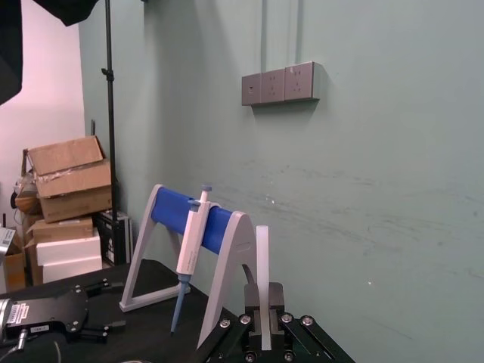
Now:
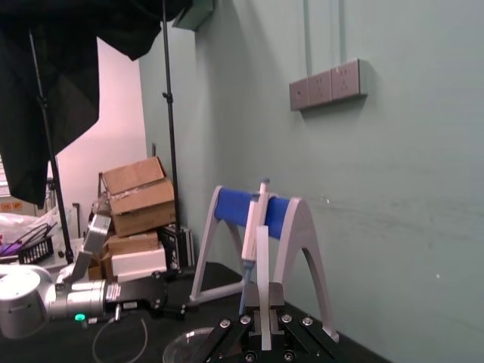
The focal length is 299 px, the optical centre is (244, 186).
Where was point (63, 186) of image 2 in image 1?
out of view
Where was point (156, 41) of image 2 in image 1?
[97, 7]
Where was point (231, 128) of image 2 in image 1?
[179, 115]
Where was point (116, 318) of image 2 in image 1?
[18, 347]
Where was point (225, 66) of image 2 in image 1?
[176, 47]
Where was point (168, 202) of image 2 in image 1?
[106, 186]
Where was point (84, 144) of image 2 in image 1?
[6, 113]
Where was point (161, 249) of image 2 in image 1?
[96, 237]
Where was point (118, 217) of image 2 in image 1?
[46, 200]
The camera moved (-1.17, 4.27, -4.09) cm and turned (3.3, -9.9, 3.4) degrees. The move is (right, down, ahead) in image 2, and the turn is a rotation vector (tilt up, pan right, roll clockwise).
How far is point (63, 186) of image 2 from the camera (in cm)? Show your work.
Same point in image 1: out of view, so can't triangulate
Depth by eye ≈ 234.6 cm
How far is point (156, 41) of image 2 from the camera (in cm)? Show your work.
Same point in image 1: (97, 7)
Lens distortion: small
With the camera's turn undone = (97, 7) rotated by (-3.3, 9.9, -3.4) degrees = (151, 47)
Shift in y = 47 − 41 = 6 px, too small to triangulate
Depth by eye ≈ 212.5 cm
